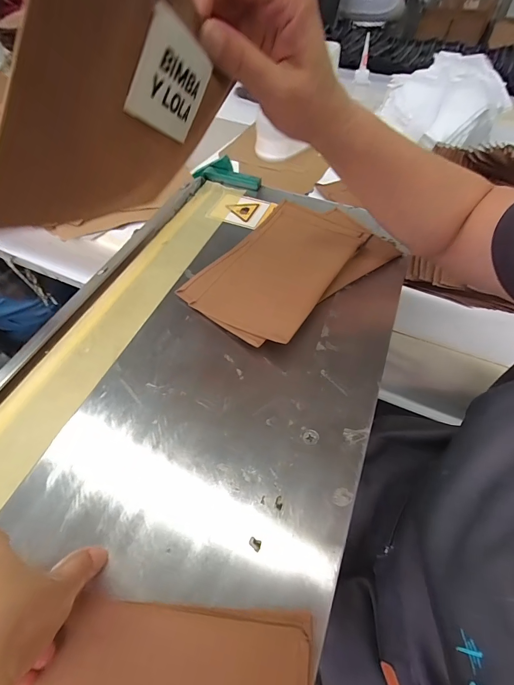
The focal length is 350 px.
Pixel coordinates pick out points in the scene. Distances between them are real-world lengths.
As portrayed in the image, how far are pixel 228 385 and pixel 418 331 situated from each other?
324 millimetres

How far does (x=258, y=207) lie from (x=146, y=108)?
302mm

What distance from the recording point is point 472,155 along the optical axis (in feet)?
2.076

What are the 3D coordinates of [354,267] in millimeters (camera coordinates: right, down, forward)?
(103, -79, 368)

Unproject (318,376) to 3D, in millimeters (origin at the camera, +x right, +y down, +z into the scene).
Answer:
(53, 30, 299)

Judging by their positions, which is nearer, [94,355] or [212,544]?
[212,544]

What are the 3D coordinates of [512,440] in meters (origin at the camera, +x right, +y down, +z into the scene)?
(0.168, 0.064, 0.227)

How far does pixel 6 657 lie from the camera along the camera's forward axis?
117 mm

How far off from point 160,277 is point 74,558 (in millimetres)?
260

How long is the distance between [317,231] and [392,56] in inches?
42.03

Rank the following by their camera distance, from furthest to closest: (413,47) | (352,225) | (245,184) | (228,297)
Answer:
(413,47) > (245,184) > (352,225) > (228,297)

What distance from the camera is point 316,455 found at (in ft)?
0.855

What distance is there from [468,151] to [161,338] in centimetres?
68.5

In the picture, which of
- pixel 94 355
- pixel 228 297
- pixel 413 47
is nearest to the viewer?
pixel 94 355

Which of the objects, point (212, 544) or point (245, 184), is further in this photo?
point (245, 184)

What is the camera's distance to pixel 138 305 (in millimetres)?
348

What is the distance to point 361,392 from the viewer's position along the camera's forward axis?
29.1 centimetres

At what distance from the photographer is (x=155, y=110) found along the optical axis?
0.160 metres

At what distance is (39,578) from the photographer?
152 millimetres

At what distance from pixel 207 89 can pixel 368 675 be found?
1.717 ft

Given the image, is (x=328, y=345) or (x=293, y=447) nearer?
(x=293, y=447)

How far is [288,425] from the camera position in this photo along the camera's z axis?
0.273m

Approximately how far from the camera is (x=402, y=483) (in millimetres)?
435
